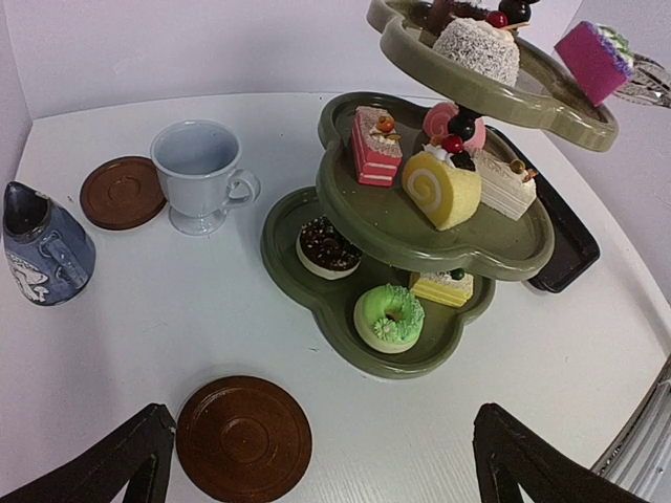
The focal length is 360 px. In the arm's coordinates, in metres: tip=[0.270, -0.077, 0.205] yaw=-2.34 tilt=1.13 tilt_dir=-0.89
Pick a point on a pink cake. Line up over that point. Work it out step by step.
Pink cake: pixel (594, 59)
Spot straight below the gripper: (263, 463)
Offset right in the picture ≈ 0.151 m
Offset up in the picture ≈ 0.176 m
Picture right, in the arm's axes = (cos(yaw), sin(yaw)) = (cos(-2.34), sin(-2.34)) = (-0.696, -0.718)
Picture up, in the arm's axes = (-sin(yaw), cos(yaw)) = (0.718, -0.696)
Move = offset right × picture right + offset up × picture up = 0.151 × (-0.696, -0.718) + 0.176 × (0.718, -0.696) = (0.021, -0.231) m
Target = tip + move = (0.270, -0.077) + (0.021, -0.231) = (0.291, -0.308) m
Length of the move = √(0.021² + (-0.231)²) = 0.232 m
Lined up already (within 0.02 m)? 0.232 ≥ 0.02, so no
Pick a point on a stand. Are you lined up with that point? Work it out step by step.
Stand: pixel (414, 239)
Spot straight below the gripper: (263, 463)
Offset right in the picture ≈ 0.079 m
Offset up in the picture ≈ 0.138 m
Picture right, in the arm's axes = (cos(yaw), sin(yaw)) = (cos(-2.34), sin(-2.34)) = (-0.696, -0.718)
Picture up, in the arm's axes = (-sin(yaw), cos(yaw)) = (0.718, -0.696)
Move = offset right × picture right + offset up × picture up = 0.079 × (-0.696, -0.718) + 0.138 × (0.718, -0.696) = (0.044, -0.153) m
Target = tip + move = (0.270, -0.077) + (0.044, -0.153) = (0.314, -0.230) m
Length of the move = √(0.044² + (-0.153)²) = 0.159 m
Lined up (within 0.02 m)? 0.159 ≥ 0.02, so no
